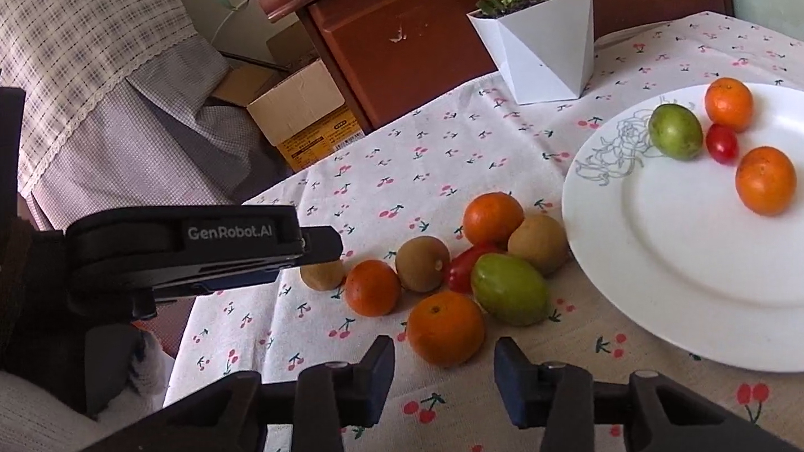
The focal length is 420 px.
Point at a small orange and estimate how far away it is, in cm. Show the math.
Position in the image: (444, 330)
Endpoints: (419, 356), (473, 301)
Size in pixels = sqrt((473 - 419)**2 + (356 - 301)**2) = 77 px
True size ~ 3.2 cm
Distance = focal length * true size / size in pixels = 420 * 3.2 / 77 = 17.5 cm
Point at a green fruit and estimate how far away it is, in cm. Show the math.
Position in the image: (510, 289)
Endpoints: (472, 272), (548, 306)
Size in pixels = sqrt((548 - 472)**2 + (306 - 272)**2) = 83 px
True size ~ 3.6 cm
Distance = focal length * true size / size in pixels = 420 * 3.6 / 83 = 18.2 cm
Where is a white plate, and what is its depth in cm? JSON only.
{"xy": [799, 289], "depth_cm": 12.1}
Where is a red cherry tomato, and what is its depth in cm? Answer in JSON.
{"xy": [720, 139], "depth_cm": 18.0}
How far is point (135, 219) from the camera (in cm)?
9.7
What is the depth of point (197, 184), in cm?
45.2
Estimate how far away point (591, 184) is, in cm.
20.8
